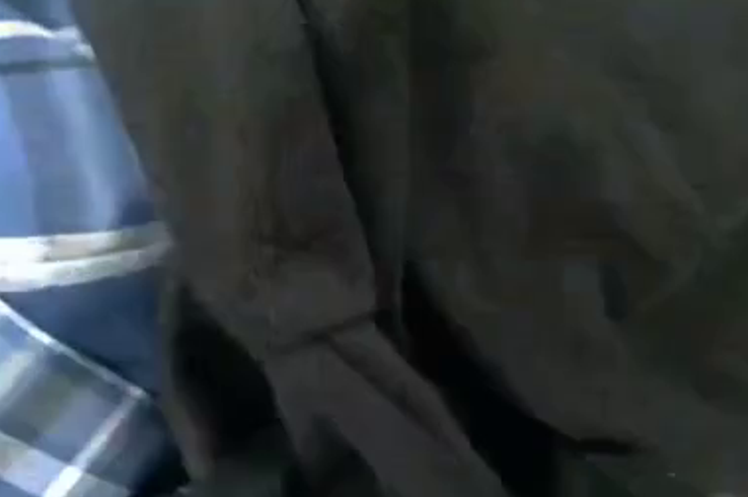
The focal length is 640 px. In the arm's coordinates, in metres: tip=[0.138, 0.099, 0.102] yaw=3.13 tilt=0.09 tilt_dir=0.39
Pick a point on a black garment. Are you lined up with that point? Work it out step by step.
Black garment: at (535, 212)
Where the gripper would land: (434, 440)
Offset right in the picture ~ 0.014 m
Offset up in the picture ~ 0.039 m
Picture right, in the arm's axes = (cos(yaw), sin(yaw)) = (cos(3.13), sin(3.13)) = (-1.000, 0.012)
Picture up, in the arm's axes = (-sin(yaw), cos(yaw)) = (-0.012, -1.000)
Move = offset right * picture right + offset up * picture up = 0.014 * (-1.000, 0.012) + 0.039 * (-0.012, -1.000) = (-0.014, -0.039) m
New position = tip + move = (0.138, 0.099) + (-0.014, -0.039) = (0.124, 0.060) m
Distance to move = sqrt((-0.014)**2 + (-0.039)**2) = 0.041 m
Lined up (within 0.02 m)? 0.041 >= 0.02, so no
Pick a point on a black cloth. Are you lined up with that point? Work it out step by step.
Black cloth: at (395, 430)
Where the gripper would land: (434, 440)
Offset right in the picture ~ -0.006 m
Offset up in the picture ~ 0.012 m
Picture right, in the arm's axes = (cos(yaw), sin(yaw)) = (cos(3.13), sin(3.13)) = (-1.000, 0.012)
Picture up, in the arm's axes = (-sin(yaw), cos(yaw)) = (-0.012, -1.000)
Move = offset right * picture right + offset up * picture up = -0.006 * (-1.000, 0.012) + 0.012 * (-0.012, -1.000) = (0.006, -0.012) m
New position = tip + move = (0.138, 0.099) + (0.006, -0.012) = (0.144, 0.087) m
Distance to move = sqrt(0.006**2 + (-0.012)**2) = 0.013 m
Lined up (within 0.02 m)? 0.013 < 0.02, so yes
